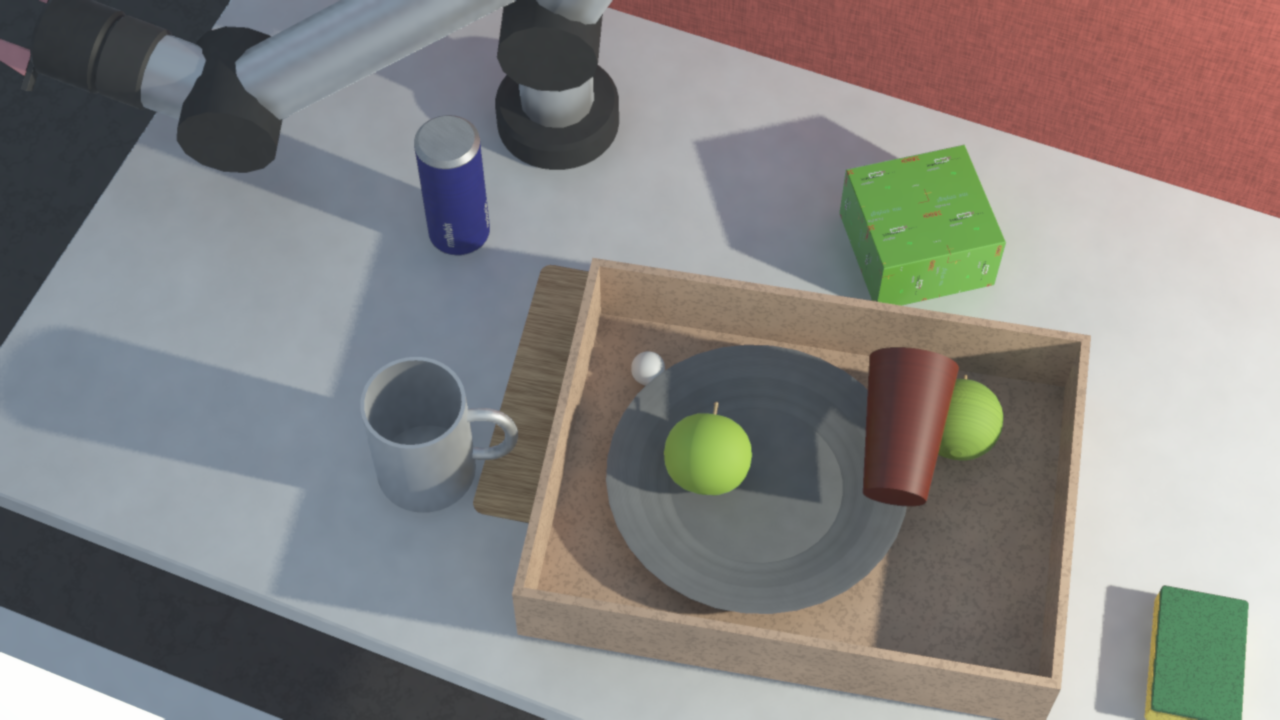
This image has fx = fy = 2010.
What distance separates the cup at <905, 422> from the camera?
(a) 3.1 m
(b) 0.7 m
(c) 6.2 m
(d) 1.5 m
=> (d)
From where this photo was taken, how far away is the point at <215, 0>?
(a) 17.9 m
(b) 5.5 m
(c) 10.0 m
(d) 3.1 m
=> (d)
What's the distance between the can at <452, 184> and the mug at <420, 417>?
(a) 0.4 m
(b) 0.2 m
(c) 0.7 m
=> (b)
Depth check: which is nearer the camera, the sponge at <1196, 656> or the point at <432, 56>?
(a) the sponge at <1196, 656>
(b) the point at <432, 56>
=> (a)
